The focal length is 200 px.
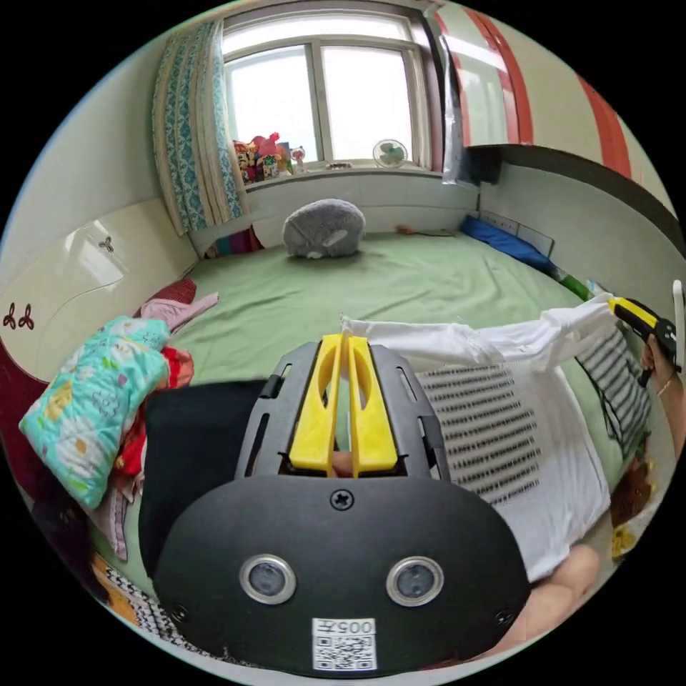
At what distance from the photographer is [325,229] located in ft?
2.646

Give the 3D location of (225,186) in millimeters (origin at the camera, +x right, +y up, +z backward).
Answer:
(-665, 895, -766)

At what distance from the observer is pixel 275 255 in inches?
39.91

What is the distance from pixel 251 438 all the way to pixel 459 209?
1751 millimetres

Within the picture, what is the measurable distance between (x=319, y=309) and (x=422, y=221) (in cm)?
115.5

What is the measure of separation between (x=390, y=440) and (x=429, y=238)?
1342 millimetres

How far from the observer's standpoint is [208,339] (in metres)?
0.528

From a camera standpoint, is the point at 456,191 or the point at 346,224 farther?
the point at 456,191

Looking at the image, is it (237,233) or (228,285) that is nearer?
(228,285)

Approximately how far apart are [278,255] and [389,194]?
0.808 m

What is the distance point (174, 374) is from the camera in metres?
0.399

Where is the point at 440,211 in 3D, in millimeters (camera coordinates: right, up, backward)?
(676, 976, -1139)

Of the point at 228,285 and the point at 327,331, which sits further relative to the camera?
the point at 228,285

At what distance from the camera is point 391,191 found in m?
1.040

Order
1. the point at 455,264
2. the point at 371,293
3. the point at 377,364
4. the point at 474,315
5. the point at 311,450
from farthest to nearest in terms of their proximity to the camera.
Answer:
the point at 455,264 > the point at 371,293 > the point at 474,315 > the point at 377,364 > the point at 311,450

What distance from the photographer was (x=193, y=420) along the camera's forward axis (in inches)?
7.91

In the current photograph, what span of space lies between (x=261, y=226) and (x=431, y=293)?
43.60 inches

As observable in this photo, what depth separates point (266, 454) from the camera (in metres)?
0.062

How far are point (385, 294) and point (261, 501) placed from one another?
62.8cm

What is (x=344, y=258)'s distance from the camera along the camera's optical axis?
89.5 centimetres

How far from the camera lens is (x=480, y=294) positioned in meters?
0.571

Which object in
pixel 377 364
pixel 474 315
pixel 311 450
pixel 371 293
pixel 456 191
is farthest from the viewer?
pixel 456 191

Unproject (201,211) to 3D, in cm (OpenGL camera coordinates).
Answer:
(-83.5, 79.5, -80.8)
